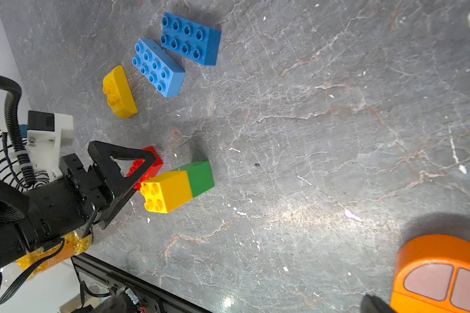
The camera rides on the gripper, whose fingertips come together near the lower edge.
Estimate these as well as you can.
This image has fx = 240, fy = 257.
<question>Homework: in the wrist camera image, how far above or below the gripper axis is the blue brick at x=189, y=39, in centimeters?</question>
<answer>up: 8.9</answer>
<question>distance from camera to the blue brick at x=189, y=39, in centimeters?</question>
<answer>24.5</answer>
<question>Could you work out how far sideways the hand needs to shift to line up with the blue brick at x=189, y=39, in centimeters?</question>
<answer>left: 5.7</answer>
